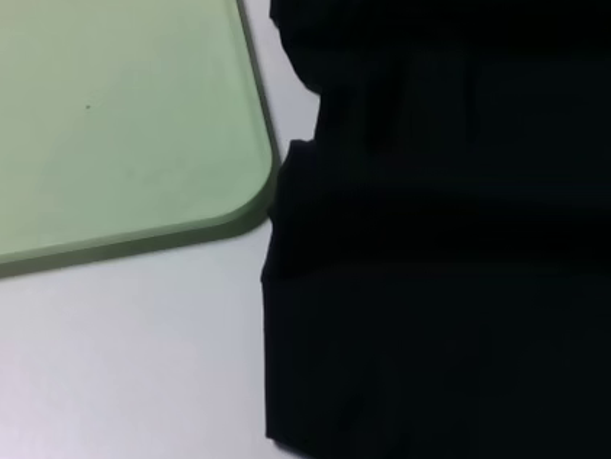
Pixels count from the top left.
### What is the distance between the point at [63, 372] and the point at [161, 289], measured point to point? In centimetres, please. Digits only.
5

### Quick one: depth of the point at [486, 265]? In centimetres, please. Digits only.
39

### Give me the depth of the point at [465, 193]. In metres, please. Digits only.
0.41

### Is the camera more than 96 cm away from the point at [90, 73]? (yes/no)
no

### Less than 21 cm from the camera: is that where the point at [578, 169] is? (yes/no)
no

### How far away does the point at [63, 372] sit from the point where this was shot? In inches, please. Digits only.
15

